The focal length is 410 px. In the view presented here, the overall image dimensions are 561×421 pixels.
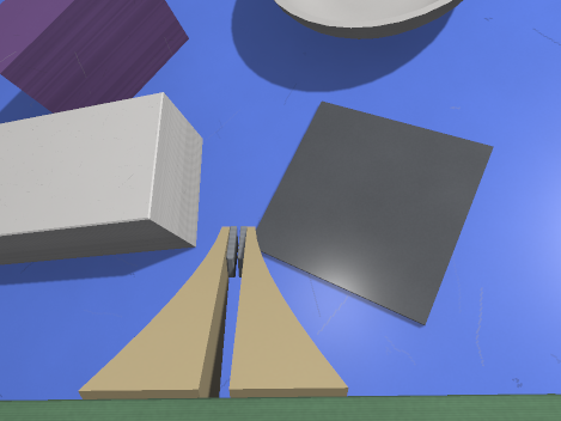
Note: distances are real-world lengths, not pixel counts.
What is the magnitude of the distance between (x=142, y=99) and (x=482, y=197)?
0.14 meters

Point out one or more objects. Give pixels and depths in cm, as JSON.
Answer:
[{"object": "tile", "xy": [374, 207], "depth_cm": 16.0}, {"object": "block", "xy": [54, 187], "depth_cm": 15.8}]

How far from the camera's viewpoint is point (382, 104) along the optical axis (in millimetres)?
177

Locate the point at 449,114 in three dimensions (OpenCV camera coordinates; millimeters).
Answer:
(70, -40, 168)

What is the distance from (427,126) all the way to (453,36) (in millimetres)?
47

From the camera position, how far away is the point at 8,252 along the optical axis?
18.0 cm

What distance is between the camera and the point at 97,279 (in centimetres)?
18.3

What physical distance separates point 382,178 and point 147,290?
10.9 centimetres

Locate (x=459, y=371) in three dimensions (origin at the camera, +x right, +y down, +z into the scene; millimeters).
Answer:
(59, 53, 136)

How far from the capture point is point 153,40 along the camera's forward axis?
206 mm

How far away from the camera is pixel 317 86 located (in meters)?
0.19

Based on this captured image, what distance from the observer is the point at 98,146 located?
0.16 m

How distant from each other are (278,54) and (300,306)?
0.408 ft

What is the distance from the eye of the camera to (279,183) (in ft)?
0.58

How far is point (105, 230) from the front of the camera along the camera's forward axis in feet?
0.50
